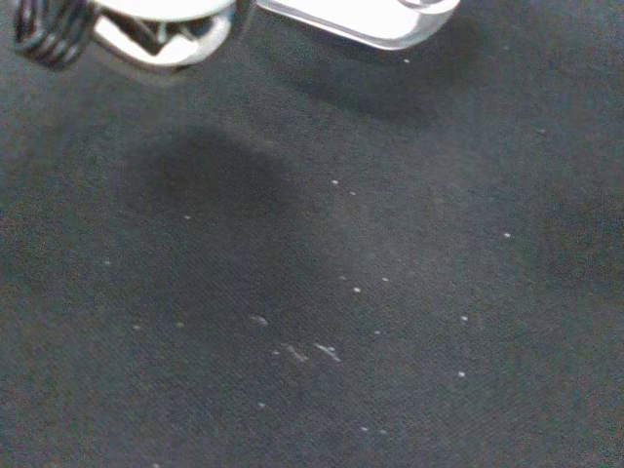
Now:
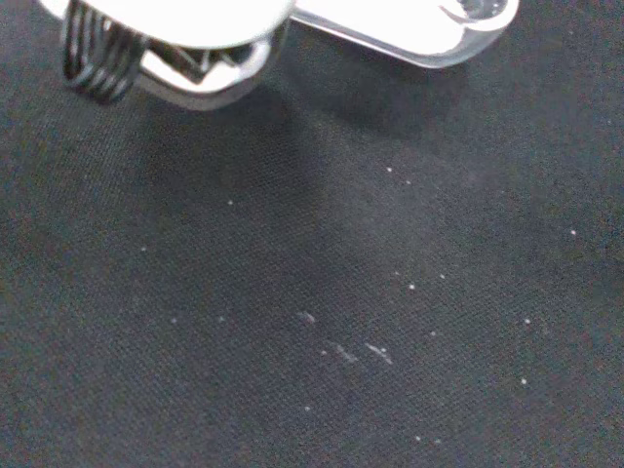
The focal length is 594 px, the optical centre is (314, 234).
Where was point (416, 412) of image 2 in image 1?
[362, 405]
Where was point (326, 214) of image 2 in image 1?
[278, 226]
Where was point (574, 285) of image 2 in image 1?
[508, 284]
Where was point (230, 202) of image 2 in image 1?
[187, 216]
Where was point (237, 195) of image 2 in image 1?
[194, 210]
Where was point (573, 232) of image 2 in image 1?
[507, 235]
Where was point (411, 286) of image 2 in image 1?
[357, 289]
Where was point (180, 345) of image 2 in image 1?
[143, 350]
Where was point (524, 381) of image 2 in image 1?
[462, 374]
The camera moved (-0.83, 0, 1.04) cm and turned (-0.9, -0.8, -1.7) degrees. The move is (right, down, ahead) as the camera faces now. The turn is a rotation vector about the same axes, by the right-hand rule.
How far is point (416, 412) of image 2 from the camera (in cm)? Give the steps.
Match in image 1: (362, 405)
Lens distortion: small
Corrected for the turn = (362, 405) rotated by (0.9, 0.8, 1.7) degrees = (365, 397)
Parallax in x = 365 - 416 = -51 px
Pixels from centre = 365 - 314 = 51 px
Depth = (focal length * move right - pixels from centre * move ahead) / parallax = (594 * (-0.83) - 51 * 1.04) / (-51) = (-493.02 - 53.04) / (-51) = -546.06 / (-51) = 10.7 cm
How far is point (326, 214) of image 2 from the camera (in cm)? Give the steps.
Match in image 1: (278, 226)
Lens distortion: small
Corrected for the turn = (278, 226) rotated by (0.9, 0.8, 1.7) degrees = (287, 216)
Parallax in x = 287 - 326 = -39 px
Pixels from centre = 287 - 314 = -27 px
Depth = (focal length * move right - pixels from centre * move ahead) / parallax = (594 * (-0.83) - (-27) * 1.04) / (-39) = (-493.02 - (-28.08)) / (-39) = -464.94 / (-39) = 11.9 cm
